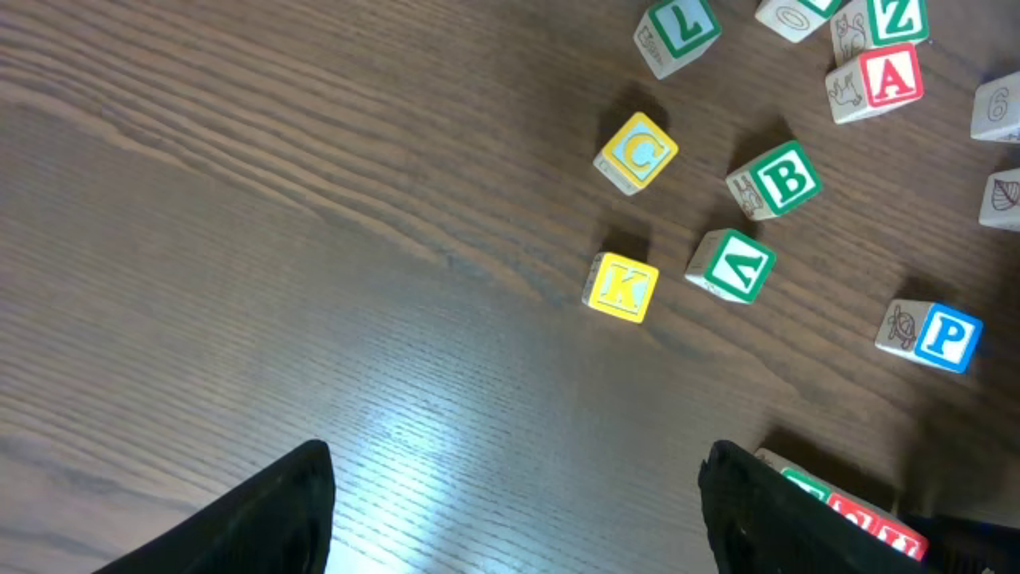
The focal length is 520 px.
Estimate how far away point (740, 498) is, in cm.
8.1
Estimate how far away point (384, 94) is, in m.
0.294
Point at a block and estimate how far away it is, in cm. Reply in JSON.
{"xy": [622, 278], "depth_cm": 26.9}
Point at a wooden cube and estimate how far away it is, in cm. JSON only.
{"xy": [730, 263], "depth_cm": 26.9}
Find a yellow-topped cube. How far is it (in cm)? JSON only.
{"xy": [639, 152], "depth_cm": 26.7}
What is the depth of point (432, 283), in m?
0.299
